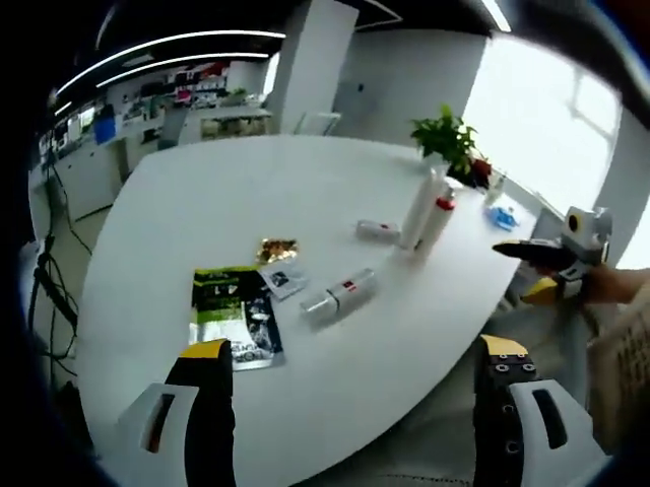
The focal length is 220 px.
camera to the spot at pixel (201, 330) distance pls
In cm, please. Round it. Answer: 20 cm
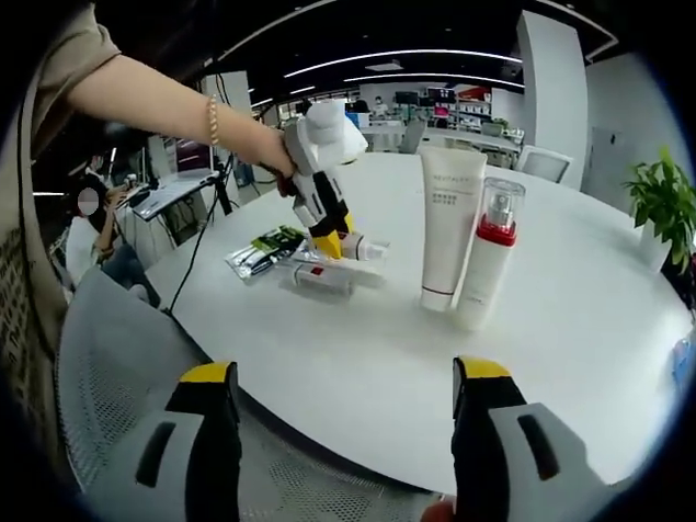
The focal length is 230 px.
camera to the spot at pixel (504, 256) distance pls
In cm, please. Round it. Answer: 17 cm
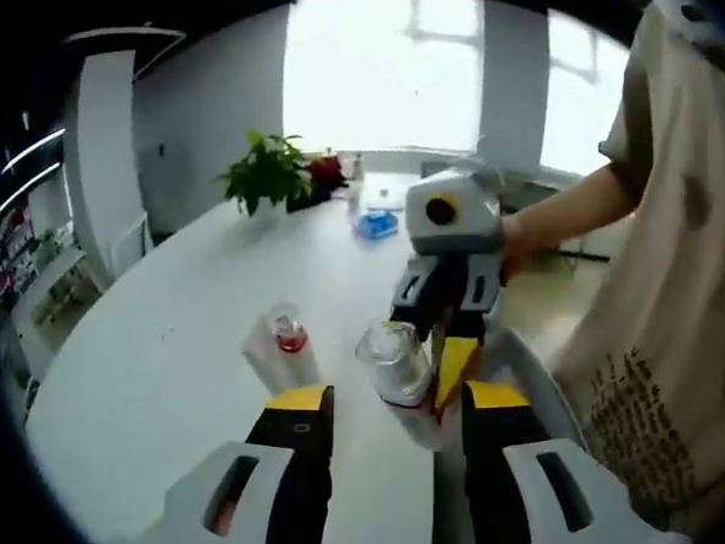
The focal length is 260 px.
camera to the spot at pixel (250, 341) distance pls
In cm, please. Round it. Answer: 24 cm
